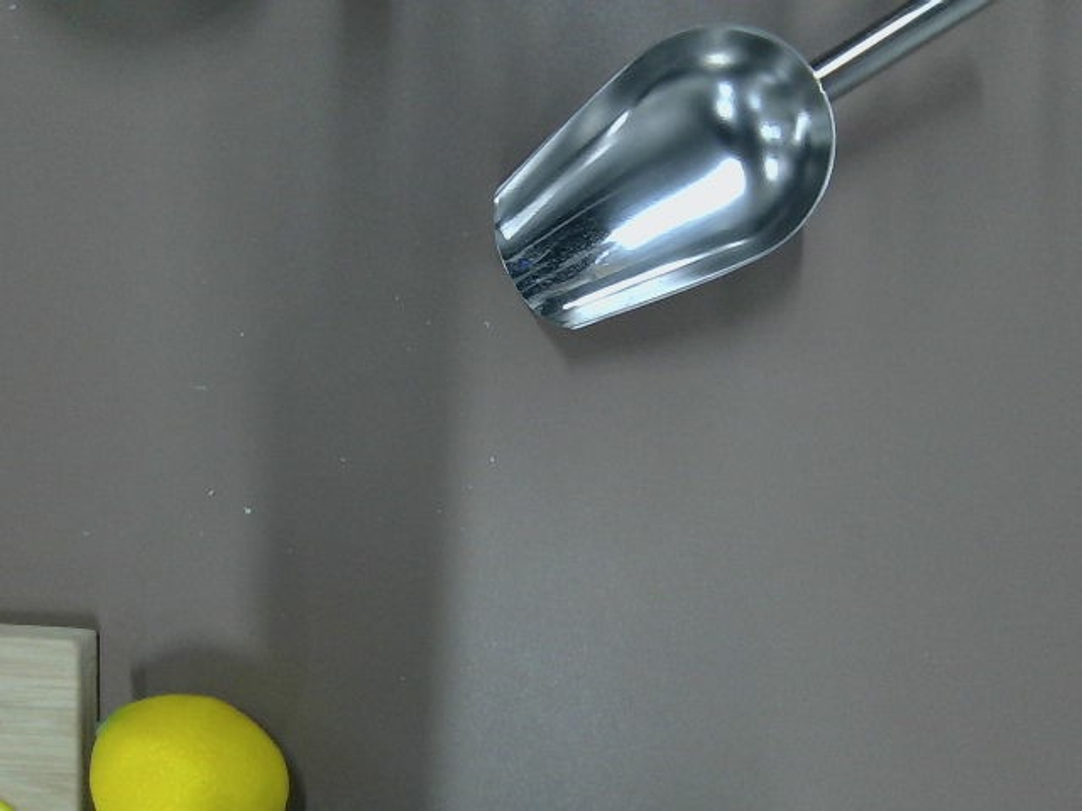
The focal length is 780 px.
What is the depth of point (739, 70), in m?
0.33
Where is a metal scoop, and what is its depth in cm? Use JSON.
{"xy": [666, 169], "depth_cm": 33.7}
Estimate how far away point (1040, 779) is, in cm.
36.6
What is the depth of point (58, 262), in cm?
37.4
